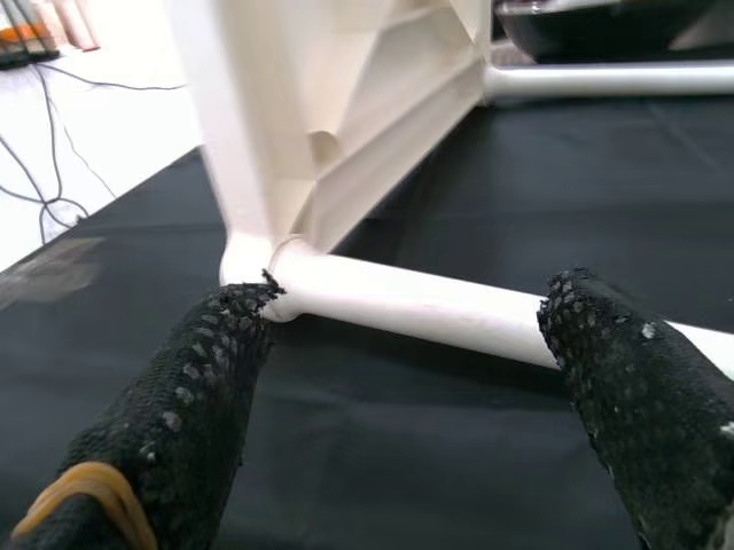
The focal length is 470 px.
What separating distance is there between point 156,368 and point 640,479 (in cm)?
7.4

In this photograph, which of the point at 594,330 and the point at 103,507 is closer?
the point at 103,507

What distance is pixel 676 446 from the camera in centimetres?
6.2

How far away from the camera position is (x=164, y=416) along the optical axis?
6.1 cm

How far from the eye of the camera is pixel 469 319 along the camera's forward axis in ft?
0.675

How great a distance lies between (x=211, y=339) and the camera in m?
0.076

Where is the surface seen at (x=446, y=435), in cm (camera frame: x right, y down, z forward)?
(3.5, 7.4, 20.4)

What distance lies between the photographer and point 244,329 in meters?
0.084

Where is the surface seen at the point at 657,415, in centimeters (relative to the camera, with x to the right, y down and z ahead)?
(4.2, 2.1, 6.6)

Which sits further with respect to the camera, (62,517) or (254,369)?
(254,369)

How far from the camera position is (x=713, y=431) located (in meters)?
0.058

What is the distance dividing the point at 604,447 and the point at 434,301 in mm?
136

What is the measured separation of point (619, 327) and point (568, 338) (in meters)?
0.014

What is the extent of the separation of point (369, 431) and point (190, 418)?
0.162 meters

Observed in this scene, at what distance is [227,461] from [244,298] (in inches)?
1.20

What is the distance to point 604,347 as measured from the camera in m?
0.078

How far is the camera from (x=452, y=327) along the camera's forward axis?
21.0cm

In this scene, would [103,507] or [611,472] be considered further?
[611,472]

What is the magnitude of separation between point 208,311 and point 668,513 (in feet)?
0.251

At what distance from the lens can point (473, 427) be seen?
0.204 meters

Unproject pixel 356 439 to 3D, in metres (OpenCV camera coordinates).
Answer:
(-0.005, 0.079, 0.212)
